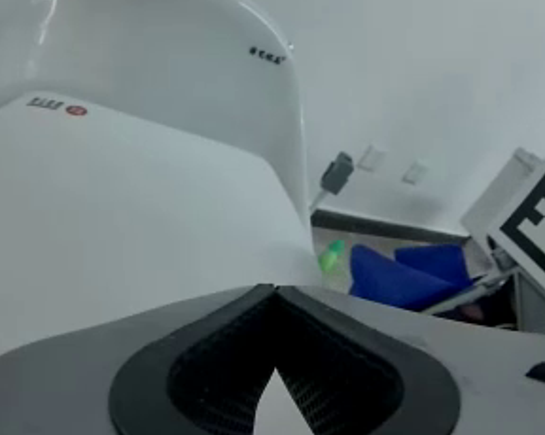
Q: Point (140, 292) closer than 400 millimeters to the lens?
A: yes
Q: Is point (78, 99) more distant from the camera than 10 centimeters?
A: yes
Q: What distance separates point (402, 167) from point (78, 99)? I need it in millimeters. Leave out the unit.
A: 1010
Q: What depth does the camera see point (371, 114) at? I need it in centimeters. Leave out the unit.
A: 80.3
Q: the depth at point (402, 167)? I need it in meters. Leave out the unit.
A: 0.993
